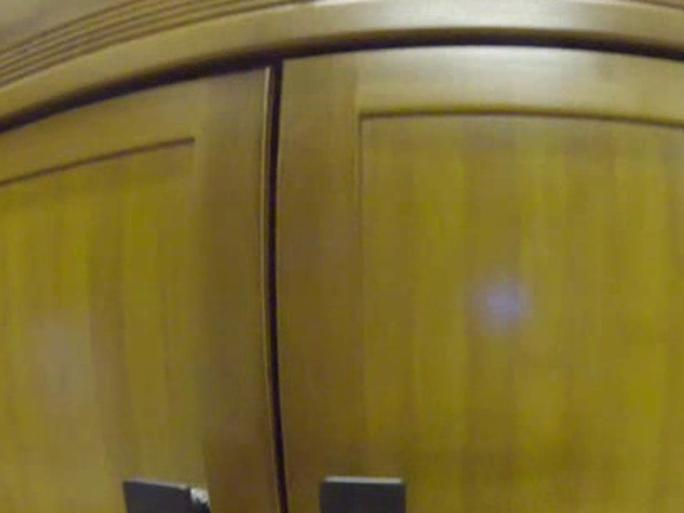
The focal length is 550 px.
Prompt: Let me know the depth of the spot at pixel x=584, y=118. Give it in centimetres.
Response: Approx. 19.2 centimetres.

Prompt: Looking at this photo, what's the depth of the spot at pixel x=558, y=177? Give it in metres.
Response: Approx. 0.189 metres.

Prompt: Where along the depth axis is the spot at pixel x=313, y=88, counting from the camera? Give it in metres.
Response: Approx. 0.216 metres.

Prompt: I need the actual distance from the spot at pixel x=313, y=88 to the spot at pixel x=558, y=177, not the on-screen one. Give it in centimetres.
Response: Approx. 10.6 centimetres.

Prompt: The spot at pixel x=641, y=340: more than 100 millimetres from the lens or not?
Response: Yep.

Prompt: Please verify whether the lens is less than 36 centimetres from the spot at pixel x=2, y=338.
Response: Yep.

